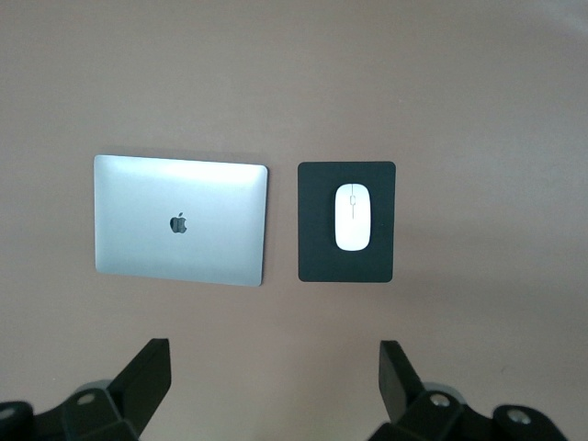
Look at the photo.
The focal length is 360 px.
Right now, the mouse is 44 centimeters from the gripper tips.
